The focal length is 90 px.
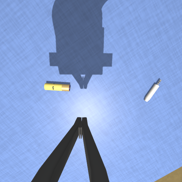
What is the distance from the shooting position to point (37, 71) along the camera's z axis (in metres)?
0.198

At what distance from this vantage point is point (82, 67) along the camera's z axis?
0.200m

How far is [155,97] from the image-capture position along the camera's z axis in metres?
0.219

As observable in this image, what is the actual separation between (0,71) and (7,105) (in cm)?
7.4

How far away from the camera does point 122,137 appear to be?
23.6 cm

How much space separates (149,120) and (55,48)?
27.0cm

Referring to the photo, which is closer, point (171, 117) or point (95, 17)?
point (95, 17)

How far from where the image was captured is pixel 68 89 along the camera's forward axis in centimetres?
19.4

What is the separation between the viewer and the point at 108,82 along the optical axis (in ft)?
0.685

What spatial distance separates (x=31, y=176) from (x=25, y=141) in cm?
10.4

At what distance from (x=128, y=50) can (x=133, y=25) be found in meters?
0.046

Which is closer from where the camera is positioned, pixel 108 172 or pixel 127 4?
pixel 127 4

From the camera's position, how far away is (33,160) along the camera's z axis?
24.0cm

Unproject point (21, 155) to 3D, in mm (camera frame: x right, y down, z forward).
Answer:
(-173, 160, 235)

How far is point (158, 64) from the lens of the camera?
0.205 metres

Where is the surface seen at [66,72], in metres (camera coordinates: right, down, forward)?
(-0.052, -0.040, 0.201)

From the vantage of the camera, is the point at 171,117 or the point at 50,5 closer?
the point at 50,5
